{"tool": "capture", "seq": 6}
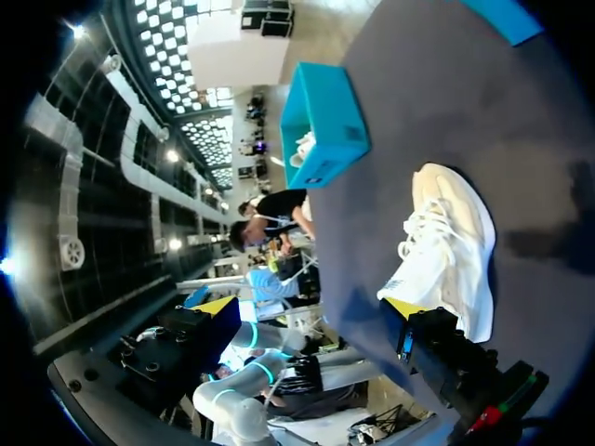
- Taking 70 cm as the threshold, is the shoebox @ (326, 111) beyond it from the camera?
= nope
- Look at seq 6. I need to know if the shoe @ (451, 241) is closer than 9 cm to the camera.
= nope
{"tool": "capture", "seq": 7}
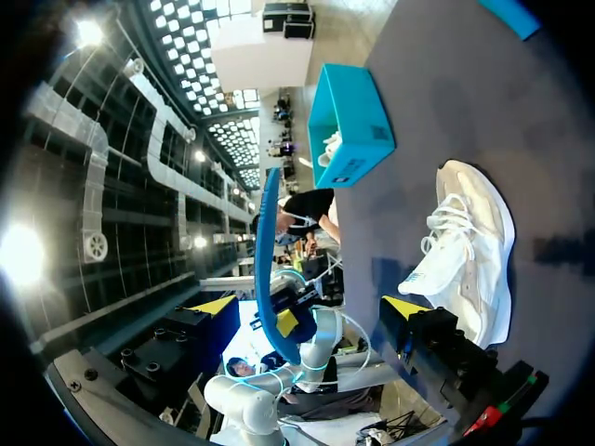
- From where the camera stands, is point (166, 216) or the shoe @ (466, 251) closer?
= shoe @ (466, 251)
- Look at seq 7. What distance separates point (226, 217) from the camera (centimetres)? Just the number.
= 820.0
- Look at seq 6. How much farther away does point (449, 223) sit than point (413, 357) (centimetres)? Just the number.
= 12.6
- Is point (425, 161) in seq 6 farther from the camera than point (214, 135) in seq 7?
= nope
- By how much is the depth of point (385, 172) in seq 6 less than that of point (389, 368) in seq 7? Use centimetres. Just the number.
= 84.1
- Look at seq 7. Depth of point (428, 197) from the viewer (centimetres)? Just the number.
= 33.7
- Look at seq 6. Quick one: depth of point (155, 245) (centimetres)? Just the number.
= 538.7
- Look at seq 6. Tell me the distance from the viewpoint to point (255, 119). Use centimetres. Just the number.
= 675.4
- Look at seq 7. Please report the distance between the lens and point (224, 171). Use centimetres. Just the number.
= 804.4
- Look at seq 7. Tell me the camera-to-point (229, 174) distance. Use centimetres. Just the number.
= 823.3
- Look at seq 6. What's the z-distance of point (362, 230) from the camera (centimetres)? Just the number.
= 53.3
